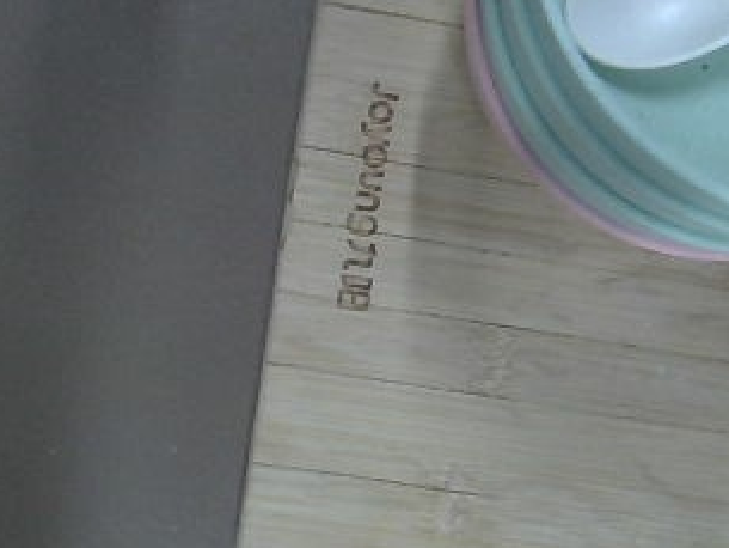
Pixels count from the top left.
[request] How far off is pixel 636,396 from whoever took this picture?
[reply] 13.7 inches
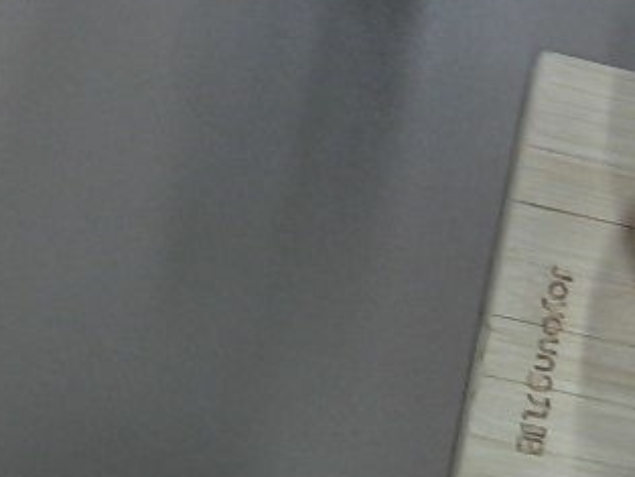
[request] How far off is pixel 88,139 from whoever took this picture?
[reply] 14.4 inches
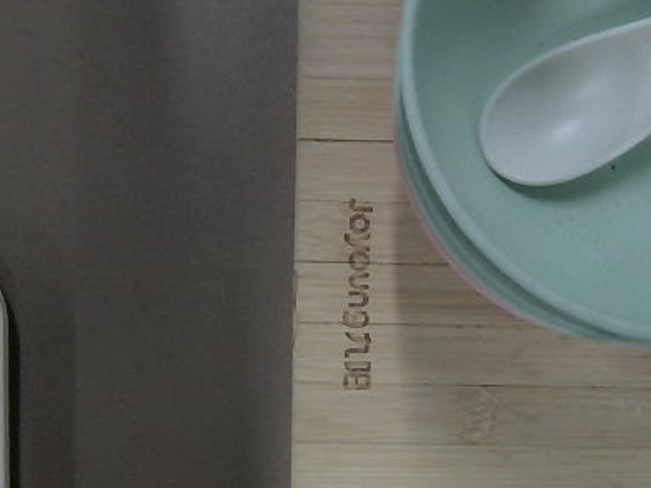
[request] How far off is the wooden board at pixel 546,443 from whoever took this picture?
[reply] 11.1 inches
